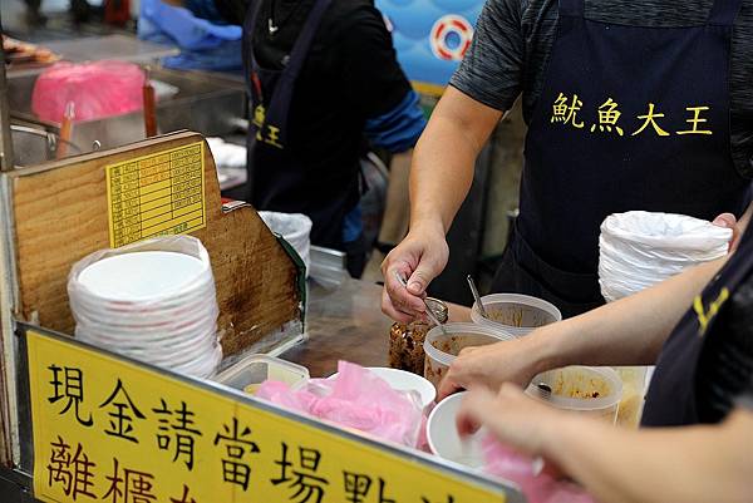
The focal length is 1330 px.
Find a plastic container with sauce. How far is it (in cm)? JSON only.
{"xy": [581, 390], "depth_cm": 172.5}
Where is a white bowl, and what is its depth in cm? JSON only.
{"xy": [141, 275], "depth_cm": 168.2}
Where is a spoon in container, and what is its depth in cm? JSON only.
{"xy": [426, 304], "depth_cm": 189.8}
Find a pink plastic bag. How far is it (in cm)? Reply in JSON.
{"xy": [354, 403], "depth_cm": 159.6}
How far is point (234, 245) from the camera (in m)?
1.892
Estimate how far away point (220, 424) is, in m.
1.523
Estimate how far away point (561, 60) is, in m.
2.170
